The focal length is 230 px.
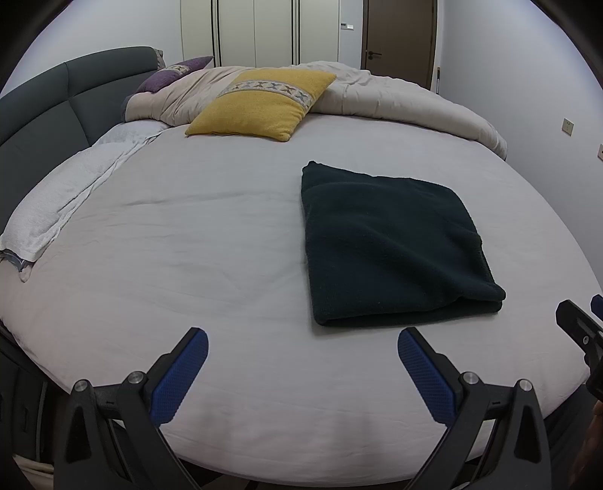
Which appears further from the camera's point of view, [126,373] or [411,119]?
[411,119]

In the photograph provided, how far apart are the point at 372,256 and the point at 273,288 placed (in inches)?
4.28

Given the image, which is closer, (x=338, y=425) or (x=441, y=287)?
(x=338, y=425)

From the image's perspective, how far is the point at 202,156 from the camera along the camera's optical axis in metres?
0.512

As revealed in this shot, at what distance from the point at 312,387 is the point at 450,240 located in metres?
0.235

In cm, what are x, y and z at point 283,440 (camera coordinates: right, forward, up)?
(-1.3, 13.9, -14.0)

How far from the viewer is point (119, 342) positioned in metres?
0.187

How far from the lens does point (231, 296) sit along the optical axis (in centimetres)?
23.4

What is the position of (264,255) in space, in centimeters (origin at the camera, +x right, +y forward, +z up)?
(-4.3, 27.3, 0.5)

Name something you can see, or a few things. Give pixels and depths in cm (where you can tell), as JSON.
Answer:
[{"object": "pale bed sheet", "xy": [189, 245], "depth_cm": 28.8}, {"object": "white towel", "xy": [64, 196]}, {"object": "yellow cushion", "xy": [264, 104], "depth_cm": 55.3}, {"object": "dark headboard", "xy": [45, 102]}, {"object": "purple cushion", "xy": [173, 74]}, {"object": "dark green fleece garment", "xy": [392, 245], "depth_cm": 22.9}]

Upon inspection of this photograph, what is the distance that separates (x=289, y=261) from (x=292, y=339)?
9.6cm

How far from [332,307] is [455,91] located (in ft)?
8.677

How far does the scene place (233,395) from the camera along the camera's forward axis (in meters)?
0.164

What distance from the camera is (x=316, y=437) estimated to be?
0.140 meters

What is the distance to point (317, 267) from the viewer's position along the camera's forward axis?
0.237 meters

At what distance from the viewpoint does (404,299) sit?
20.3cm

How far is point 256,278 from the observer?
0.249 metres

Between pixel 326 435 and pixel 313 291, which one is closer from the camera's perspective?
pixel 326 435
